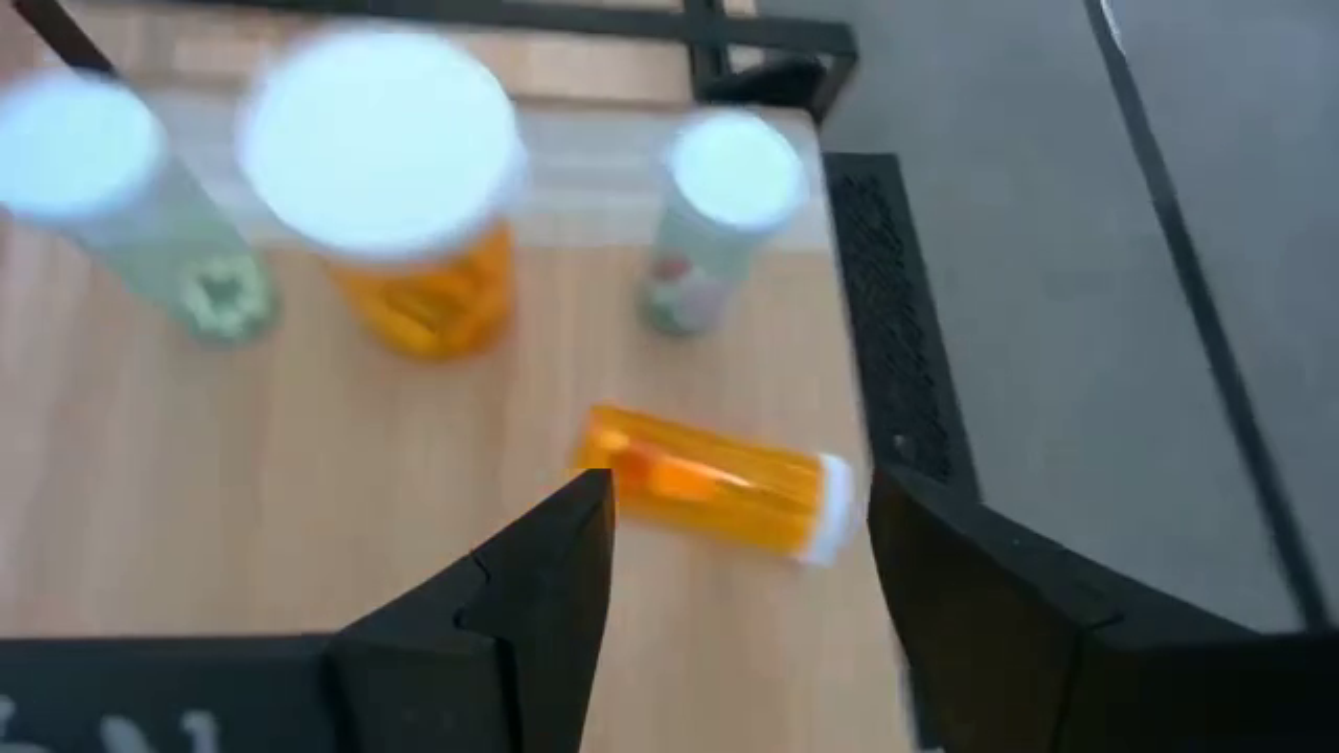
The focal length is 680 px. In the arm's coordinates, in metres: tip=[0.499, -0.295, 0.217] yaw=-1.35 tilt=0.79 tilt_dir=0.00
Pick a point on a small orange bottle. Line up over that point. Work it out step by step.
Small orange bottle: pixel (712, 480)
Spot straight below the gripper: (669, 552)
Error right in the image: about 0.010 m
Error up in the image: about 0.017 m
Image right, in the arm's axes = (cos(yaw), sin(yaw)) = (cos(-1.35), sin(-1.35)) = (0.219, -0.976)
Image up, in the arm's axes = (-sin(yaw), cos(yaw)) = (0.976, 0.219)
Move = error right * image right + error up * image up = 0.010 * (0.219, -0.976) + 0.017 * (0.976, 0.219) = (0.019, -0.006) m
Target = tip + move = (0.499, -0.295) + (0.019, -0.006) = (0.518, -0.301) m
Length of the move = sqrt(0.019^2 + (-0.006)^2) = 0.01992 m
Lined up already (within 0.02 m)? 0.01992 < 0.02, so yes
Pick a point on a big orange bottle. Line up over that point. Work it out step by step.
Big orange bottle: pixel (400, 199)
Spot straight below the gripper: (669, 552)
Error right in the image: about -0.057 m
Error up in the image: about 0.042 m
Image right, in the arm's axes = (cos(yaw), sin(yaw)) = (cos(-1.35), sin(-1.35)) = (0.219, -0.976)
Image up, in the arm's axes = (-sin(yaw), cos(yaw)) = (0.976, 0.219)
Move = error right * image right + error up * image up = -0.057 * (0.219, -0.976) + 0.042 * (0.976, 0.219) = (0.029, 0.065) m
Target = tip + move = (0.499, -0.295) + (0.029, 0.065) = (0.528, -0.230) m
Length of the move = sqrt(0.029^2 + 0.065^2) = 0.071 m
Lined up already (within 0.02 m)? 0.071 >= 0.02, so no
